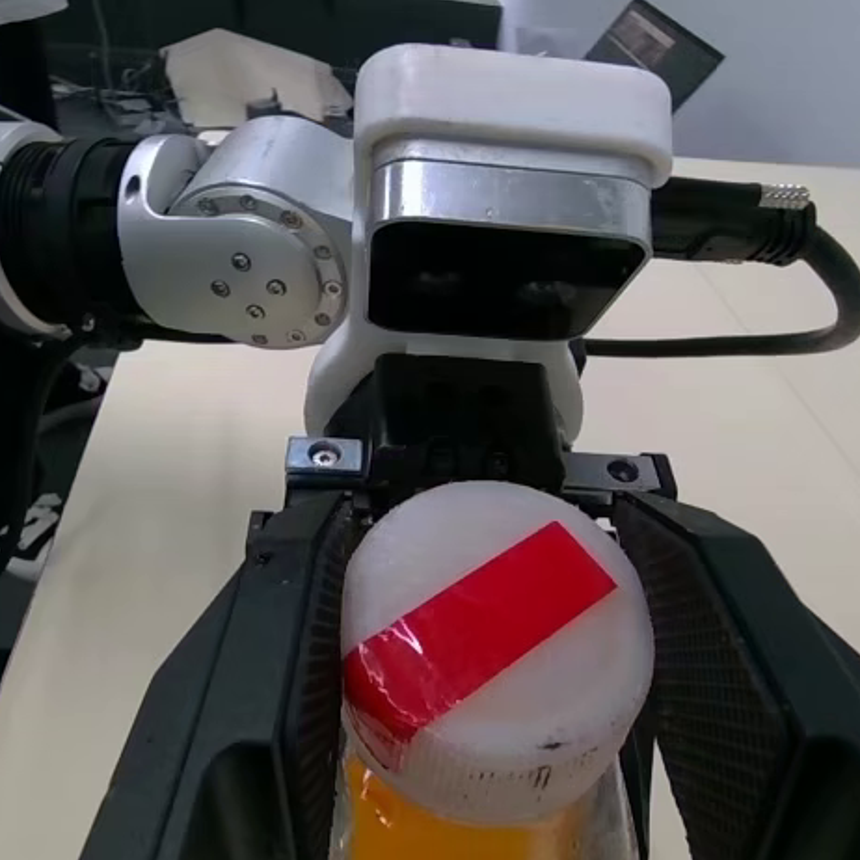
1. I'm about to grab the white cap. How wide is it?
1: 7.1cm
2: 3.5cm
2
